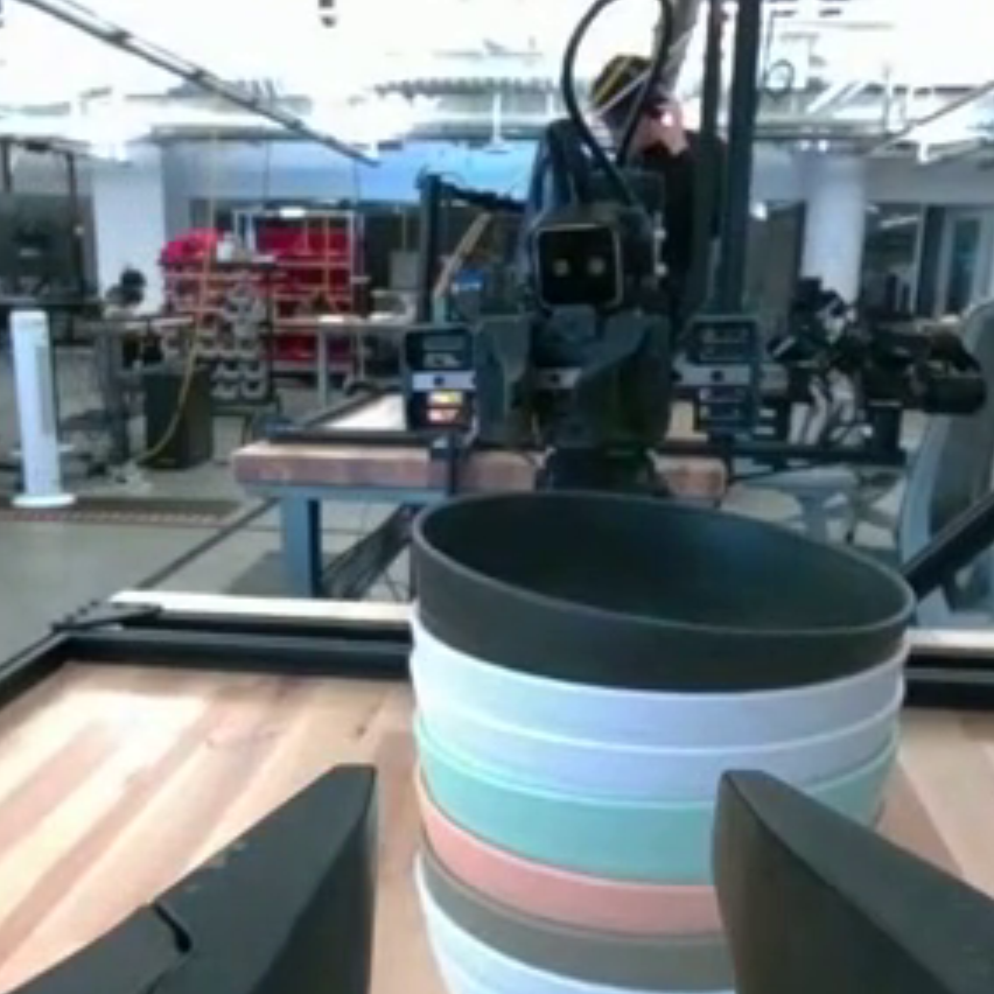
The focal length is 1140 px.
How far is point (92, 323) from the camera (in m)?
5.332
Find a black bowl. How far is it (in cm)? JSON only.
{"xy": [537, 603], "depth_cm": 29.1}
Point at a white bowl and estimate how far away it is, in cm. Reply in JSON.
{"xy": [621, 719], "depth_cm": 29.0}
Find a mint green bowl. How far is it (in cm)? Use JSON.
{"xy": [621, 841], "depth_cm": 30.0}
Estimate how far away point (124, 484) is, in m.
5.551
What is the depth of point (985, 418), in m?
1.865
